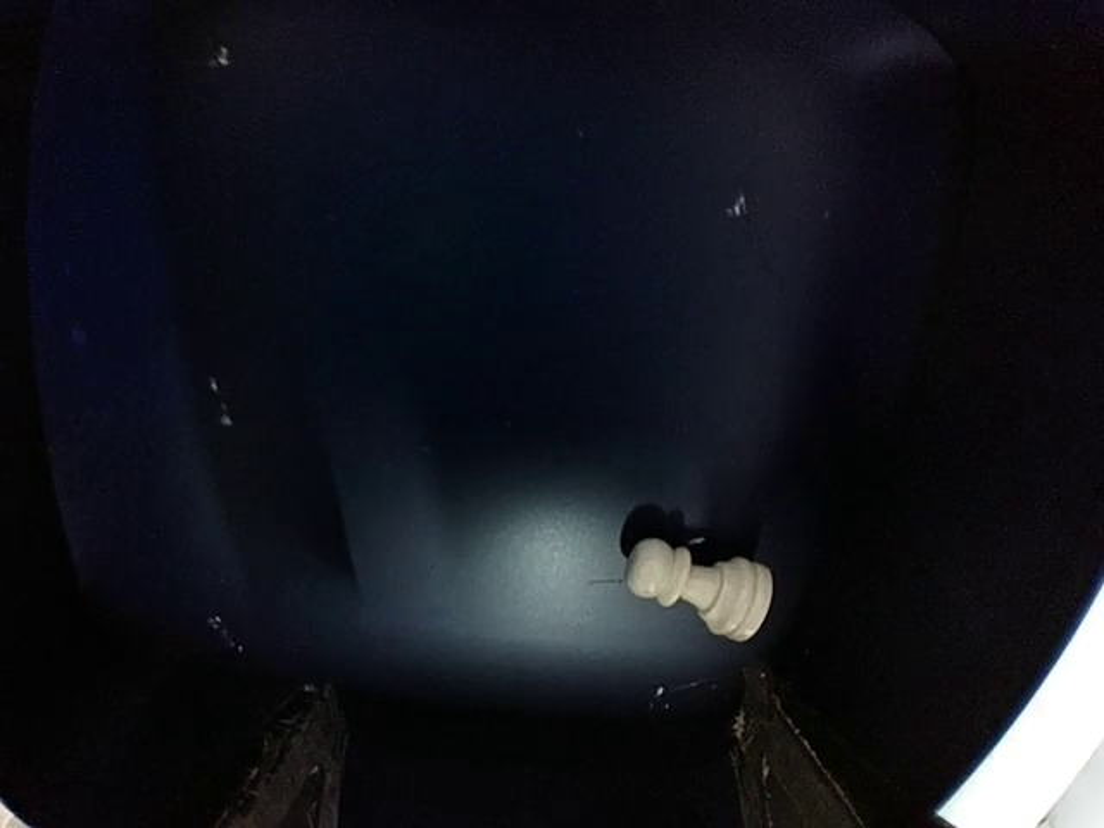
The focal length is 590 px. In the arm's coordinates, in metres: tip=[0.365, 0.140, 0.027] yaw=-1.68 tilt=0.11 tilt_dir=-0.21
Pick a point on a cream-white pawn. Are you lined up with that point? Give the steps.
Cream-white pawn: at (730, 594)
Where the gripper would land: (533, 619)
Gap right in the image ≈ 0.038 m
Gap up in the image ≈ 0.012 m
Image right, in the arm's axes = (cos(yaw), sin(yaw)) = (cos(-1.68), sin(-1.68)) = (-0.109, -0.994)
Image up, in the arm's axes = (-sin(yaw), cos(yaw)) = (0.994, -0.109)
Move = gap right * image right + gap up * image up = 0.038 * (-0.109, -0.994) + 0.012 * (0.994, -0.109) = (0.008, -0.039) m
New position = tip + move = (0.365, 0.140) + (0.008, -0.039) = (0.373, 0.101) m
Length of the move = sqrt(0.008^2 + (-0.039)^2) = 0.040 m
Lined up (within 0.02 m)? 0.040 >= 0.02, so no
